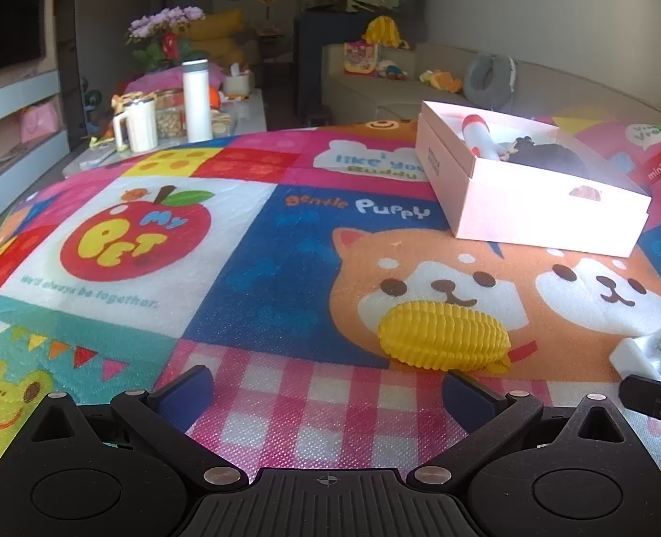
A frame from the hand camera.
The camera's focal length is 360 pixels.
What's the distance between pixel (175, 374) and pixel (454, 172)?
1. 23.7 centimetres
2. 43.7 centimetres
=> 1
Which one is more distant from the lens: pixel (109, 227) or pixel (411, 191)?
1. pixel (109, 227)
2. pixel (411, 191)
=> 2
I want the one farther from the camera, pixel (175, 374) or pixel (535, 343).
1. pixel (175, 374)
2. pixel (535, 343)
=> 2
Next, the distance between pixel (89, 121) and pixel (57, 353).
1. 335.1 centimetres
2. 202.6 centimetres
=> 1
